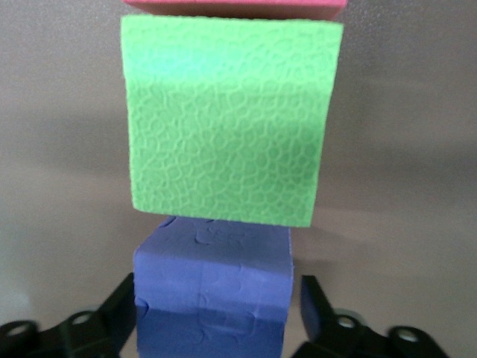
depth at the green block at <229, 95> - 80 mm.
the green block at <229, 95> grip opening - 56 mm.
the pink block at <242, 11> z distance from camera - 78 mm.
